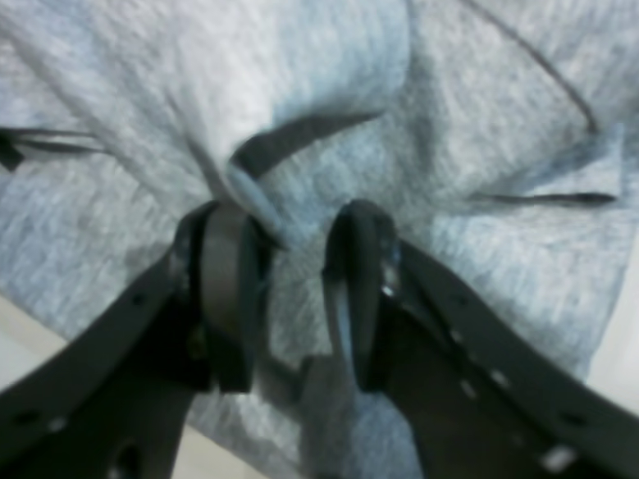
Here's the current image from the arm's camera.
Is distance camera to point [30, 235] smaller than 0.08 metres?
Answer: no
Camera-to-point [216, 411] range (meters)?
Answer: 0.119
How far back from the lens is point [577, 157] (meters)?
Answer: 0.107
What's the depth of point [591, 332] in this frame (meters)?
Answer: 0.108
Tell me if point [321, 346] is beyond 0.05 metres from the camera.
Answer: yes
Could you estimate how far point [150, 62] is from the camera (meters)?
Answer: 0.105
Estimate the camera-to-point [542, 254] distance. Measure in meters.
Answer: 0.109
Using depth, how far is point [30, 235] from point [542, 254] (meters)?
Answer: 0.127
